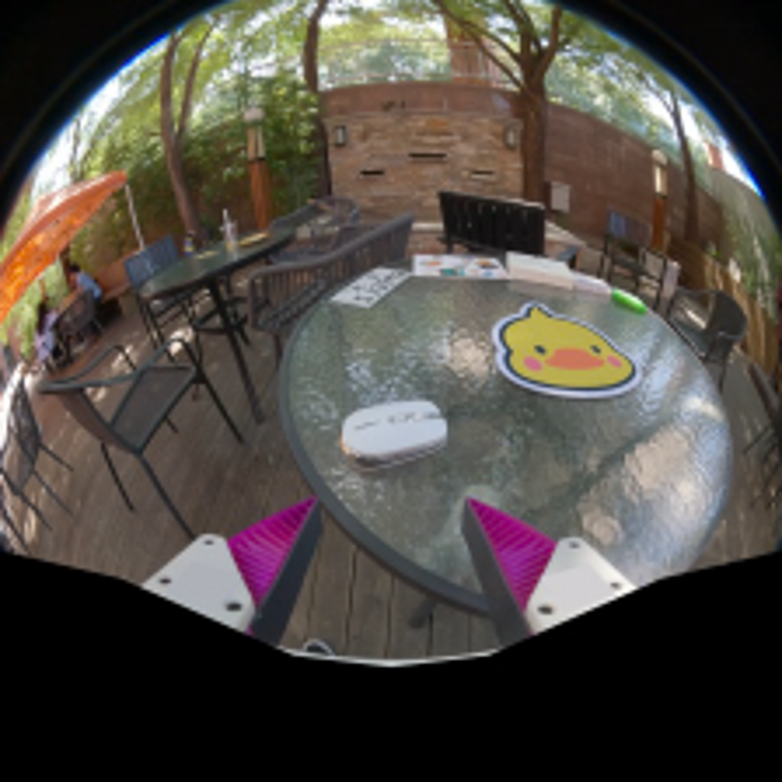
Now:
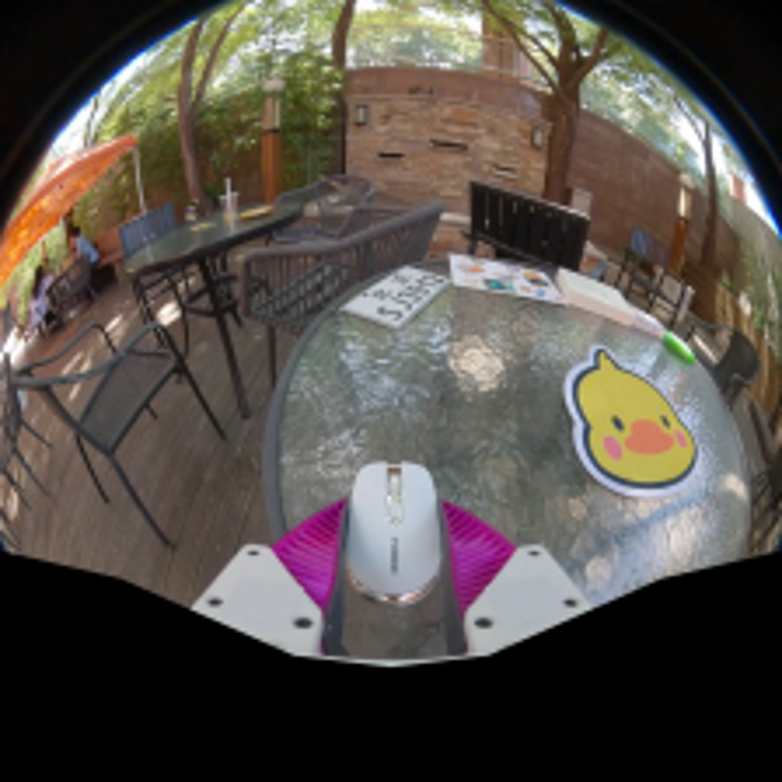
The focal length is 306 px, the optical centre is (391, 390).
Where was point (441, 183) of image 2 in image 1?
[423, 194]
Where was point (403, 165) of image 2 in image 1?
[386, 181]
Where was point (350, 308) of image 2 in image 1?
[333, 300]
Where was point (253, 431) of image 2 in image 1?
[267, 433]
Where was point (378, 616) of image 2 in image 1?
[348, 459]
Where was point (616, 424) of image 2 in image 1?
[538, 350]
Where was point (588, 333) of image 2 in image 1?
[525, 296]
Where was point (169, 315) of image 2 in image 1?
[179, 342]
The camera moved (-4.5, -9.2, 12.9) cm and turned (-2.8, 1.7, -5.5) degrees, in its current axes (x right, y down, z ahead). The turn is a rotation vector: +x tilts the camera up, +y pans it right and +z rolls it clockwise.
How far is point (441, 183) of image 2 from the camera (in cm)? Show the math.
Match in image 1: (423, 194)
Lens distortion: too large to triangulate
Depth by eye: about 323.5 cm
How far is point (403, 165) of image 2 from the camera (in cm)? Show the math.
Match in image 1: (386, 181)
Lens distortion: too large to triangulate
Depth by eye: about 311.8 cm
